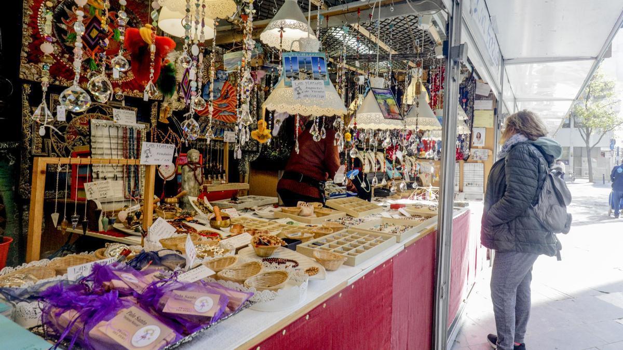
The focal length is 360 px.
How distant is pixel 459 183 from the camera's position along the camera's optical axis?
6012 millimetres

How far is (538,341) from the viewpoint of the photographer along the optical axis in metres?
3.01

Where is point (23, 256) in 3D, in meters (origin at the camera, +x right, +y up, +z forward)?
(-2.25, -0.64, 2.84)

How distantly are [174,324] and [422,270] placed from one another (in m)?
1.82

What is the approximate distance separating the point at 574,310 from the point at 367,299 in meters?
3.27

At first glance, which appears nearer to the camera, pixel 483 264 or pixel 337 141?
pixel 337 141

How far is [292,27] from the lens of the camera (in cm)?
205

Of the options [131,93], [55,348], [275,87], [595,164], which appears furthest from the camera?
[595,164]

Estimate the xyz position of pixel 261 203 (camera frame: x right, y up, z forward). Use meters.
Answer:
(-0.49, -0.28, 3.60)

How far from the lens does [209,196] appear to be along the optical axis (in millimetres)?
4039

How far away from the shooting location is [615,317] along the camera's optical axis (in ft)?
11.6

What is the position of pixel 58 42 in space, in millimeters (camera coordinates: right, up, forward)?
(-1803, 947, 2596)

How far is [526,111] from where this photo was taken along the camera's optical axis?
2629mm

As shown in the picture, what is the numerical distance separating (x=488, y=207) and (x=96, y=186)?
247 centimetres

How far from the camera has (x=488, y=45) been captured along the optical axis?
321 centimetres

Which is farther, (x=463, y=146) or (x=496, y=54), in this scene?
(x=463, y=146)

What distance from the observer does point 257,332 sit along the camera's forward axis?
0.95 meters

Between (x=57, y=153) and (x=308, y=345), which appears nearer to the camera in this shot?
(x=308, y=345)

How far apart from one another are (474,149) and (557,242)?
11.9ft

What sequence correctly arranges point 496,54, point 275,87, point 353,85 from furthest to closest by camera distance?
1. point 353,85
2. point 496,54
3. point 275,87

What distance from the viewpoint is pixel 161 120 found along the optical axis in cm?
371

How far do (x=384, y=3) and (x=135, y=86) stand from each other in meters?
2.19

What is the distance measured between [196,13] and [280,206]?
6.80 ft
